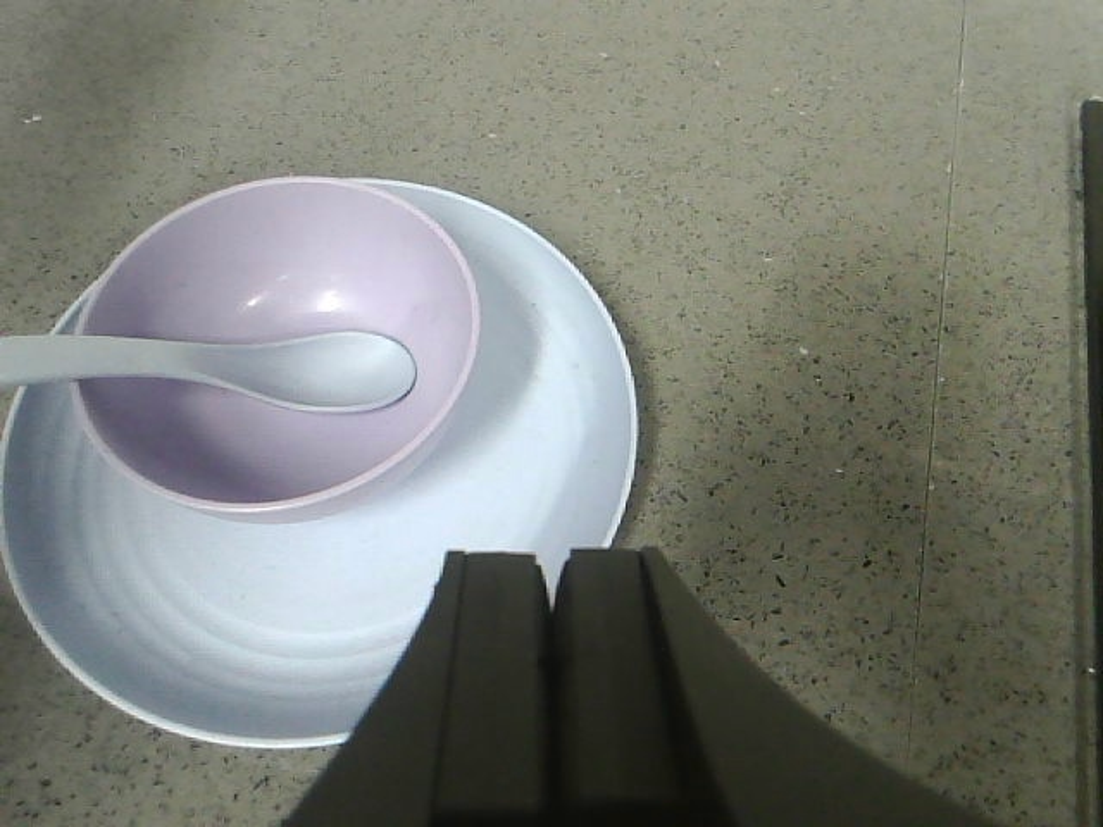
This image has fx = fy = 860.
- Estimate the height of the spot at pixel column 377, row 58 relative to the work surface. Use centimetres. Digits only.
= 0.0
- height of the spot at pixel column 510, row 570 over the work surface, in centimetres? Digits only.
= 18.8
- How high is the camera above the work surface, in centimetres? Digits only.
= 29.6
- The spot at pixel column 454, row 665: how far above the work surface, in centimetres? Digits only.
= 20.4
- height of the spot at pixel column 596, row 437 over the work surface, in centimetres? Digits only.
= 1.6
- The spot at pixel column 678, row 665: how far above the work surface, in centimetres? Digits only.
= 20.8
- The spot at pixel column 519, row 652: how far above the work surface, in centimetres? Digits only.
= 20.2
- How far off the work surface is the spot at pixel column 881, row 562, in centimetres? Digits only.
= 0.0
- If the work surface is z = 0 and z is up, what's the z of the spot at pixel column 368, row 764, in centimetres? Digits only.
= 21.6
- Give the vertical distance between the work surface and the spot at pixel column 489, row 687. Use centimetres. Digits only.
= 20.6
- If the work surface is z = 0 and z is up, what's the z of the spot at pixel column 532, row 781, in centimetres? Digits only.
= 21.6
